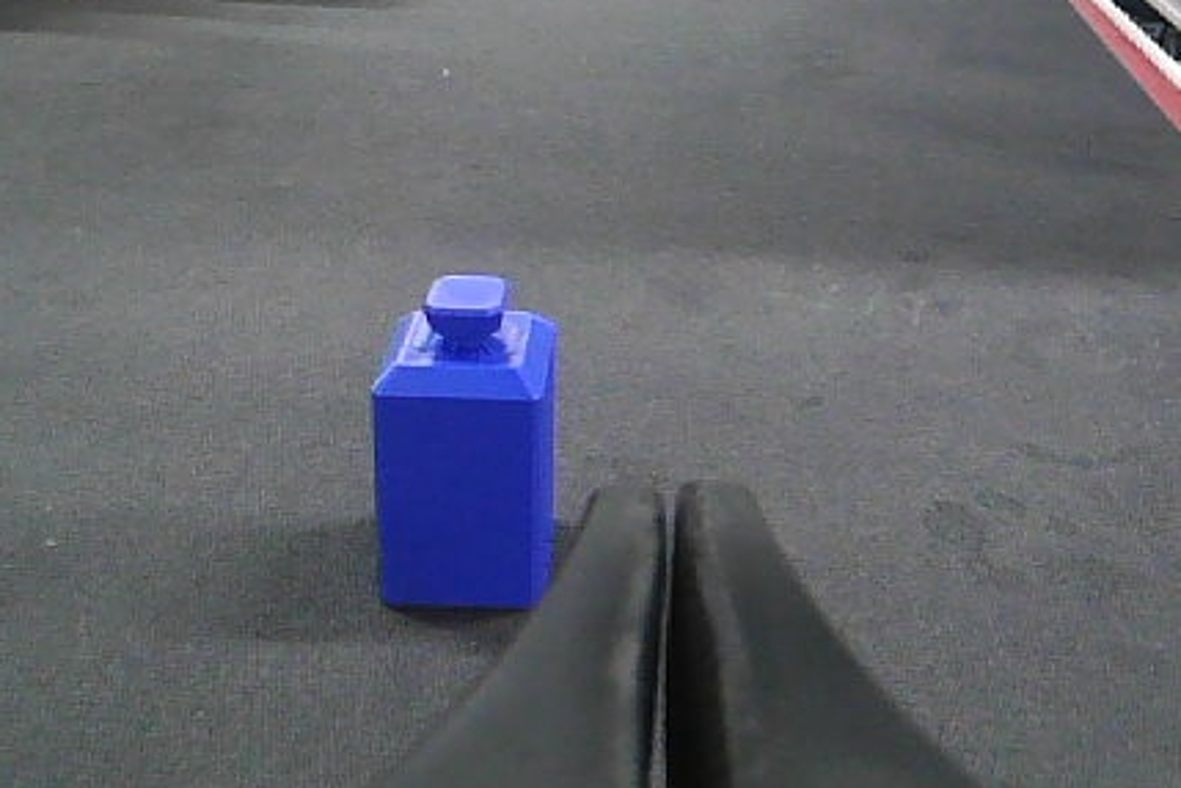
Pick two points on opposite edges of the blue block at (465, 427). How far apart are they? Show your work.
Physical span ≈ 9.4 cm
Endpoints: (465, 276), (465, 607)
Span in the image = 607 − 276 = 331 px
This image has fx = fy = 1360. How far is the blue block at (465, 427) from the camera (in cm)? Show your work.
Distance = focal length × physical span / span in the image = 1360 × 9.4 / 331 = 38.6 cm
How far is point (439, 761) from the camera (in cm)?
7.9
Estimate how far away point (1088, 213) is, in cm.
69.8
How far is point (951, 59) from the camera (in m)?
0.966
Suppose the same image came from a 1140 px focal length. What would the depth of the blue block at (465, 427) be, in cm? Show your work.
Distance = focal length × physical span / span in the image = 1140 × 9.4 / 331 = 32.4 cm
